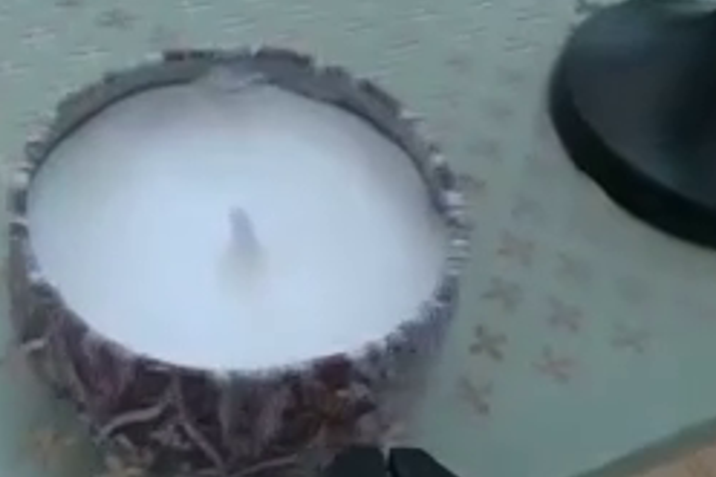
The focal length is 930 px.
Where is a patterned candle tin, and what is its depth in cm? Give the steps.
Pixel: (212, 423)
Edges: (10, 264), (463, 264)
Span in the image = 463 - 10 = 453 px
Real span: about 6.1 cm
Distance from the camera = focal length * real span / span in the image = 930 * 6.1 / 453 = 12.5 cm
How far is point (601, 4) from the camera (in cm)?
21.3
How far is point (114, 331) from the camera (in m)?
0.117
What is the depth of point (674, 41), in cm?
18.5
